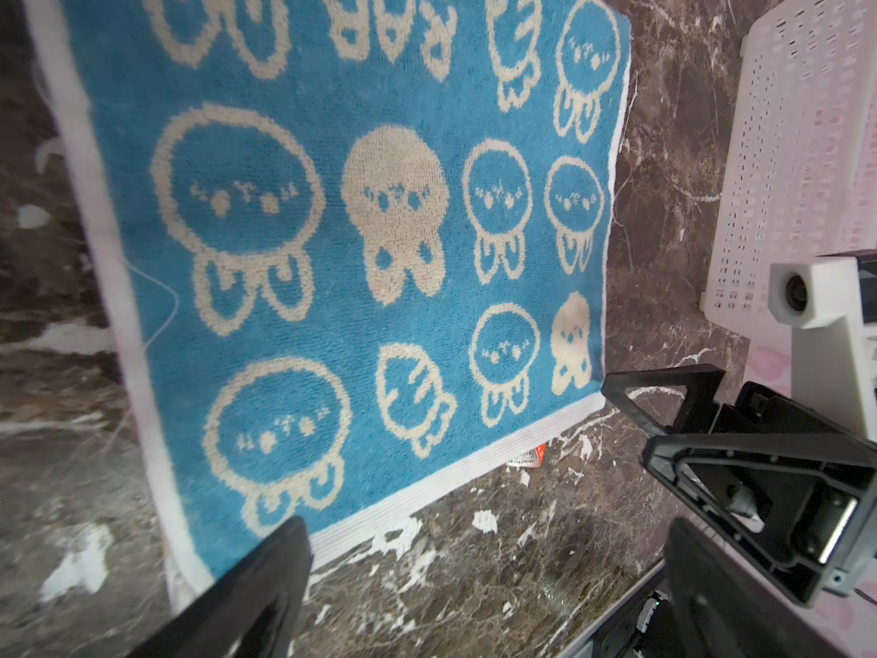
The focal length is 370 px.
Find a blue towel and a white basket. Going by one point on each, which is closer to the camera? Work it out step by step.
Blue towel: pixel (341, 170), depth: about 14.5 cm
White basket: pixel (827, 53), depth: about 30.4 cm
Comparison: 14.5 < 30.4
Closer: blue towel
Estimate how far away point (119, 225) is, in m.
0.110
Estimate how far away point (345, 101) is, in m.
0.141
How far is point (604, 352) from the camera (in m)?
0.293
